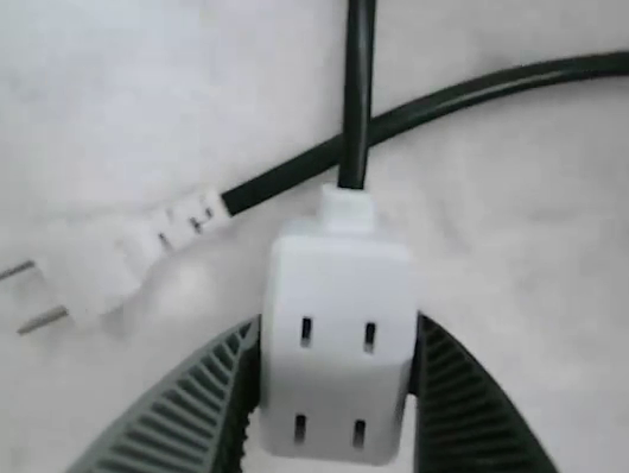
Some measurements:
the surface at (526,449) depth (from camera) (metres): 0.09
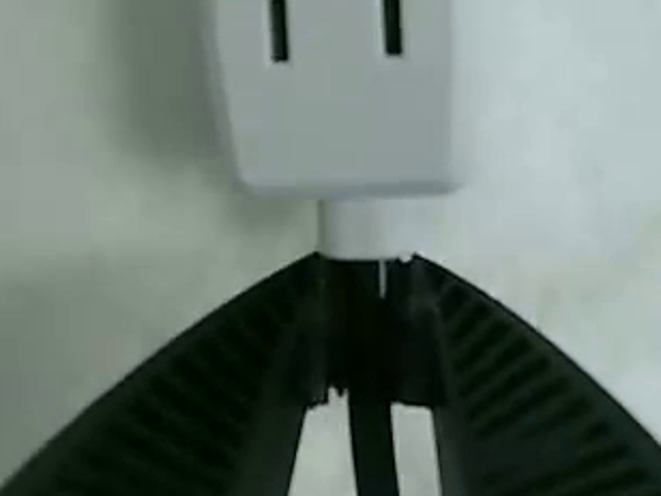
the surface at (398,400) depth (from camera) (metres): 0.13
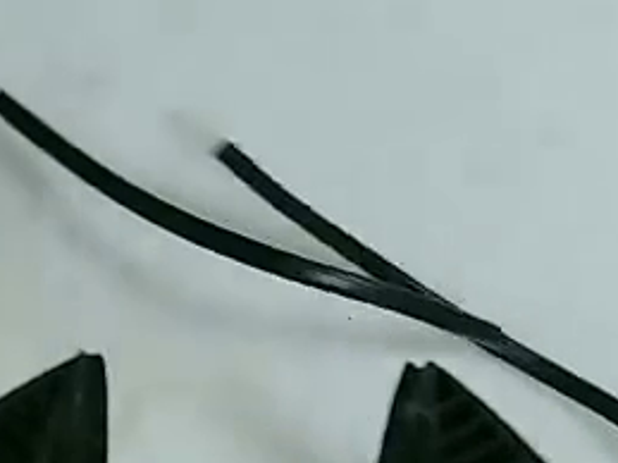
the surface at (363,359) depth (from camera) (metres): 0.24
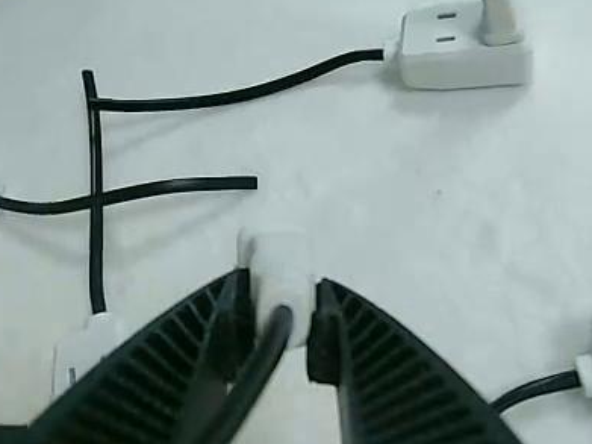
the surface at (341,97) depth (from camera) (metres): 0.28
